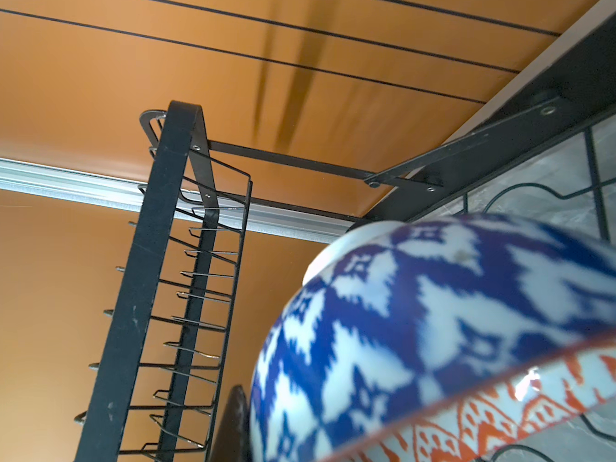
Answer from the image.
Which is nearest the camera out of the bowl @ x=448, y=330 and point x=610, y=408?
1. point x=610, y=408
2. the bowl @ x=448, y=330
2.
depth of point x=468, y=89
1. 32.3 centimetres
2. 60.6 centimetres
1.
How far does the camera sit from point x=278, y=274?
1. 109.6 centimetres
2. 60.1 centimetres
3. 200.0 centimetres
2.
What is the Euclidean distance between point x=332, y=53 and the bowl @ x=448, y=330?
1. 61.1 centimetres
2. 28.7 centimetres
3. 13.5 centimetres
2.
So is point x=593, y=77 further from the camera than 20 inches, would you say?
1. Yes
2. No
2.
